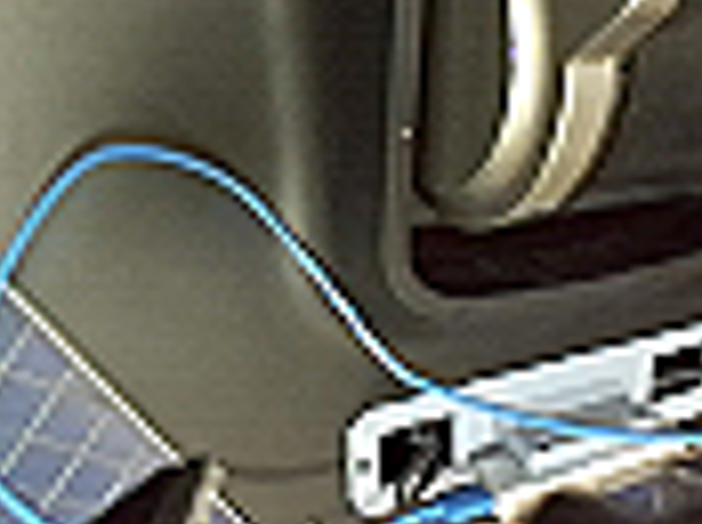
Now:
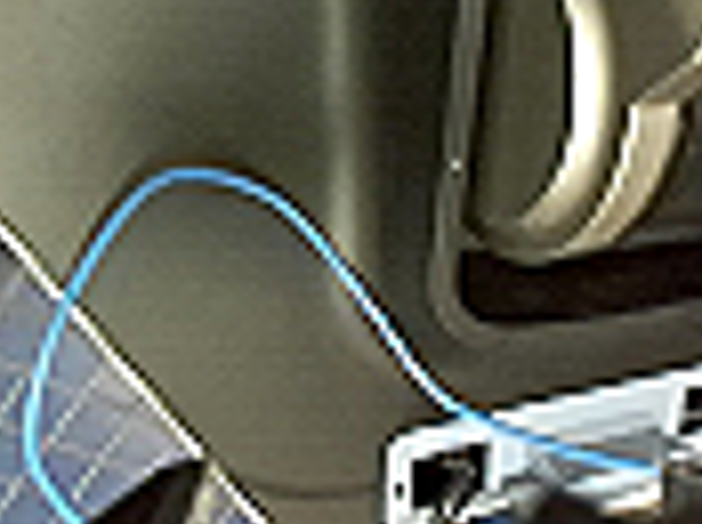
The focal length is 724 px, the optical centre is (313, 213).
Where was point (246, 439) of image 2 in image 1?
[203, 423]
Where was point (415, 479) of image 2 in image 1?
[383, 455]
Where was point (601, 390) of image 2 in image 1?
[568, 359]
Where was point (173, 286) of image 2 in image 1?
[119, 267]
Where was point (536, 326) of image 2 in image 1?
[494, 297]
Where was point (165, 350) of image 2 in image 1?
[114, 334]
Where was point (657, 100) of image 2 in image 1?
[592, 57]
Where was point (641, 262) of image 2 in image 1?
[600, 226]
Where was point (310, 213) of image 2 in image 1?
[260, 189]
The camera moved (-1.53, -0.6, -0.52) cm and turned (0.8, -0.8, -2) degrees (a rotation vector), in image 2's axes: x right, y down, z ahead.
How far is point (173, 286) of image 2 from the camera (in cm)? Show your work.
Same point in image 1: (119, 267)
Lens distortion: small
Corrected for the turn = (119, 267) rotated by (-0.8, 0.8, 2) degrees = (128, 270)
Disparity in x = 128 - 173 = -45 px
Pixels from centre = 128 - 313 = -185 px
Depth = (focal length × move right - pixels from centre × move ahead) / disparity = (724 × (-1.53) - (-185) × (-0.52)) / (-45) = (-1107.72 - 96.2) / (-45) = -1203.92 / (-45) = 26.8 cm
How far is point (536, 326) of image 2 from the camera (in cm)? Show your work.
Same point in image 1: (494, 297)
Lens distortion: small
Corrected for the turn = (494, 297) rotated by (-0.8, 0.8, 2) degrees = (502, 314)
Disparity in x = 502 - 536 = -34 px
Pixels from centre = 502 - 313 = 189 px
Depth = (focal length × move right - pixels from centre × move ahead) / disparity = (724 × (-1.53) - 189 × (-0.52)) / (-34) = (-1107.72 - (-98.28)) / (-34) = -1009.44 / (-34) = 29.7 cm
